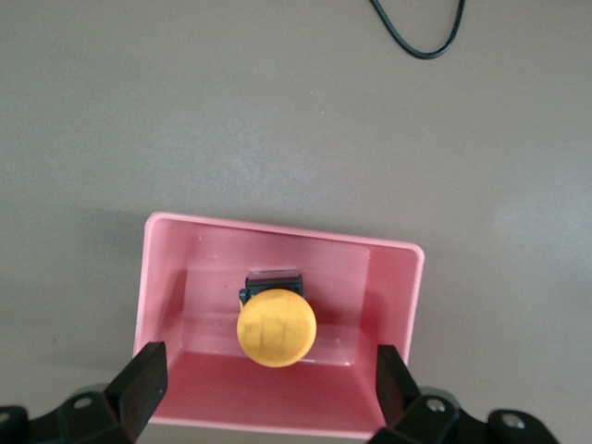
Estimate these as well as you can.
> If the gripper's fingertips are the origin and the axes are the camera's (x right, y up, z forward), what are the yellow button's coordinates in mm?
[0, 9, 9]
